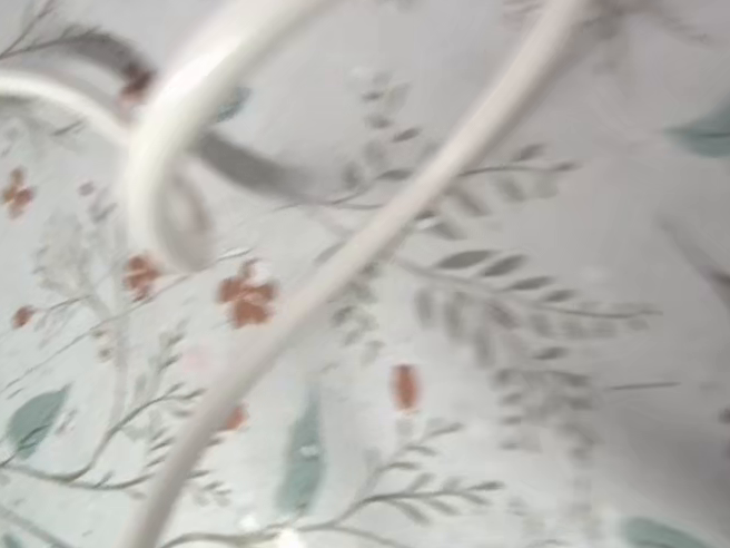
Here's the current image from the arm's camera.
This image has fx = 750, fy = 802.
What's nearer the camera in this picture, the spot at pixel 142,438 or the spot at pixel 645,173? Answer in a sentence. The spot at pixel 645,173 is the nearer one.
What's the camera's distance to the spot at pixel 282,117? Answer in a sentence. I'd estimate 19.1 cm.
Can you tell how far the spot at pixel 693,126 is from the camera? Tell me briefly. 14.8 cm or so.
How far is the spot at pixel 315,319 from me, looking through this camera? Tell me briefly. 18.2 cm or so.
